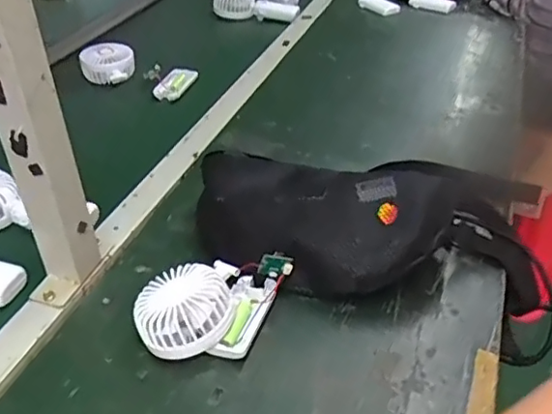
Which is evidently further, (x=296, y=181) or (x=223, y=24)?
(x=223, y=24)

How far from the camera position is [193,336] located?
0.506 meters

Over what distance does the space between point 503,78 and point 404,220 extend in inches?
26.31

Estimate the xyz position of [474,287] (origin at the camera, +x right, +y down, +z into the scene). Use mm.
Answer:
(195, 79, 582)

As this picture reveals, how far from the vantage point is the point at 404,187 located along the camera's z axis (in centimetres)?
59.4

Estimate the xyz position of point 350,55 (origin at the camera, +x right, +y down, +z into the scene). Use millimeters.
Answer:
(133, -271, 1060)

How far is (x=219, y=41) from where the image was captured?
120.7 cm

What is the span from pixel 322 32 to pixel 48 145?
683mm

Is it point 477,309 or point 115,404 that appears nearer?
point 115,404

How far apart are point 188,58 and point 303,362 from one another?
83.0cm

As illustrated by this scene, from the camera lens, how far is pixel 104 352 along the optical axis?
21.11 inches

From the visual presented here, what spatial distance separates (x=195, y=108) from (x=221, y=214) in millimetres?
603

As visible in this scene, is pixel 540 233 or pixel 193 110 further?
pixel 540 233

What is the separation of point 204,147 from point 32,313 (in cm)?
33.1

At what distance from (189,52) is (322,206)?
2.329 ft

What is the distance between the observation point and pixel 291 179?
0.638 meters

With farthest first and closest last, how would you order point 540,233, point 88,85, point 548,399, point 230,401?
point 540,233
point 88,85
point 230,401
point 548,399

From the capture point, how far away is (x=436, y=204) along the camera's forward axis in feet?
1.944

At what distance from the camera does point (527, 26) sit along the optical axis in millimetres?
1120

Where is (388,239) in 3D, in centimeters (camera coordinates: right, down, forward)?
(10.7, 3.1, 56.4)

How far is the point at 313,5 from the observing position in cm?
122.3

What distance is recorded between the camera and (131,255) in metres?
0.659

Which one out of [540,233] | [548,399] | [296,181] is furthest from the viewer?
[540,233]
